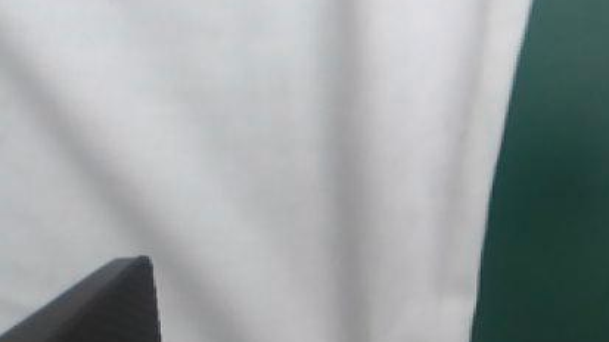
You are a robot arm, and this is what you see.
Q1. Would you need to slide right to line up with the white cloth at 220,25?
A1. No

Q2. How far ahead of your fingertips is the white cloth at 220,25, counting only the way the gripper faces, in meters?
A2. 0.093 meters.

